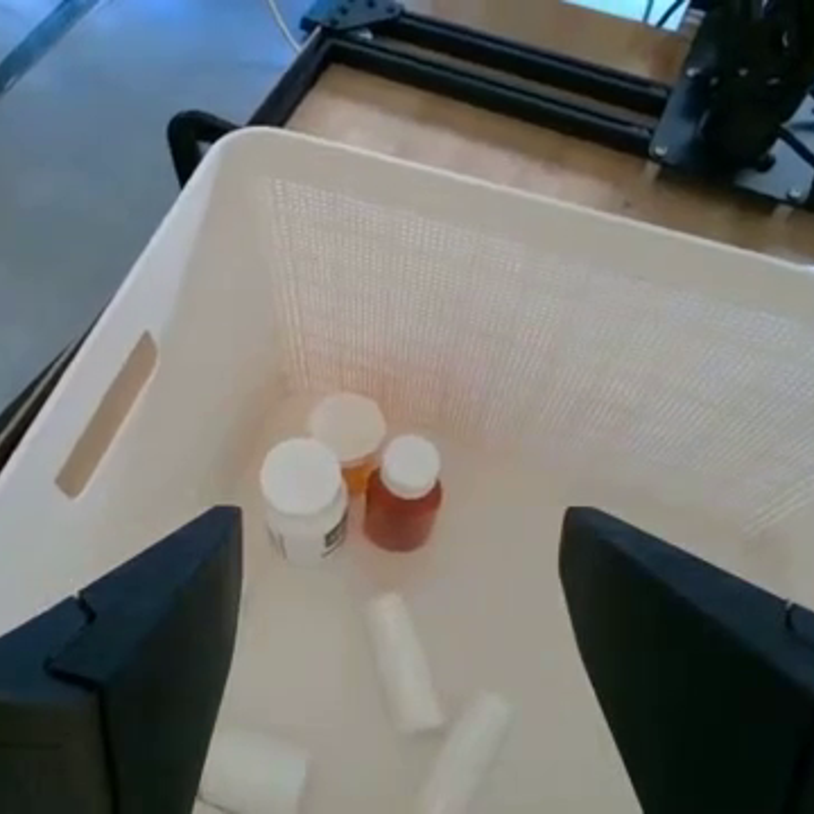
In this image, the depth of the bottle @ [403, 494] is roughly 15 inches.
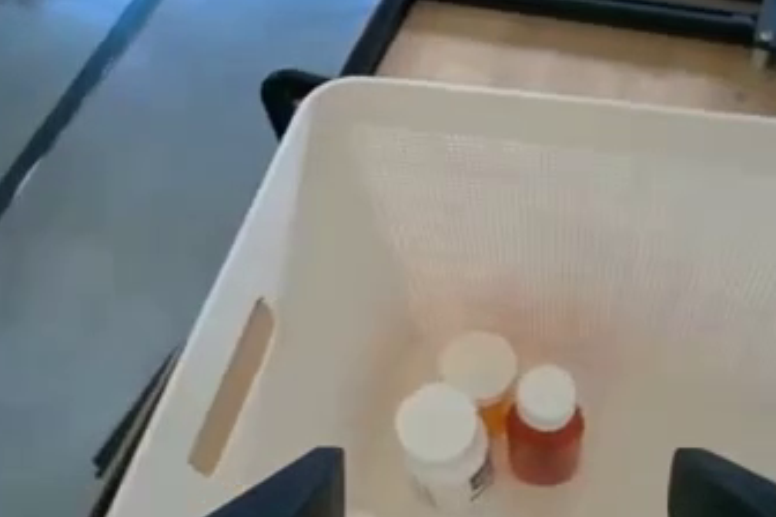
In this image, the depth of the bottle @ [543, 423] is roughly 15 inches.
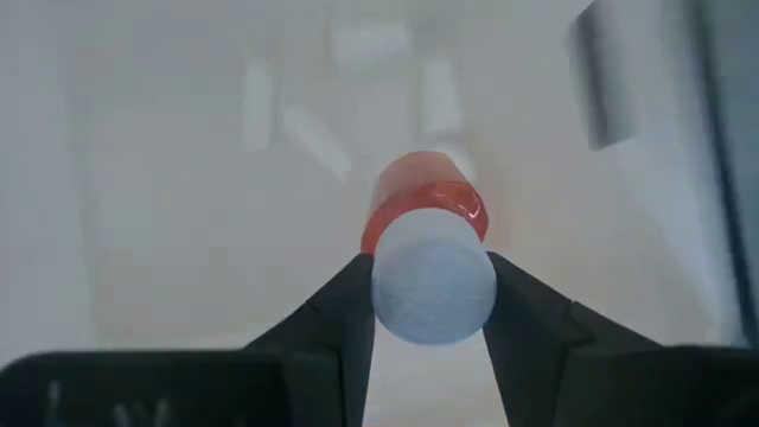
In this image, the depth of the white cap @ [433, 273] is roughly 3 inches.
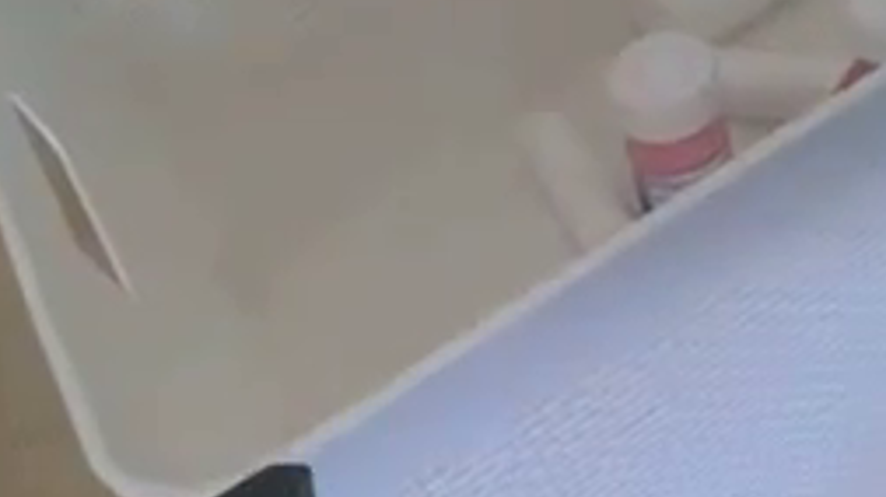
In this image, the depth of the white cap @ [667, 103] is roughly 16 inches.
